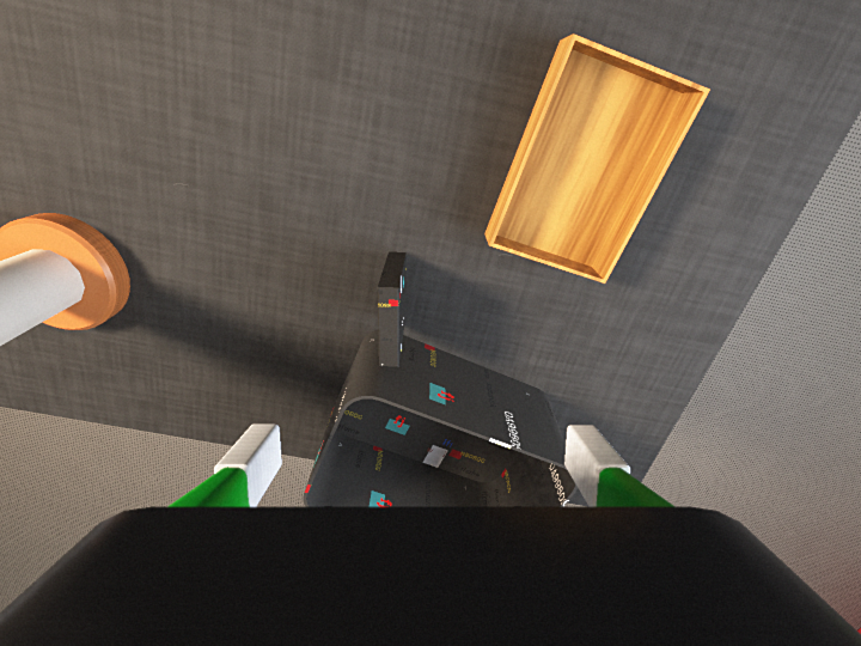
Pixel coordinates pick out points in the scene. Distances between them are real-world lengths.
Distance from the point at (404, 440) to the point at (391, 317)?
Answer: 17.9 cm
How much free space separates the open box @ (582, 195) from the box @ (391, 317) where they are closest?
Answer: 6.1 cm
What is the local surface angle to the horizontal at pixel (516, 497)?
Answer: 90 degrees
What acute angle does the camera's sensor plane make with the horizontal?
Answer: 27 degrees
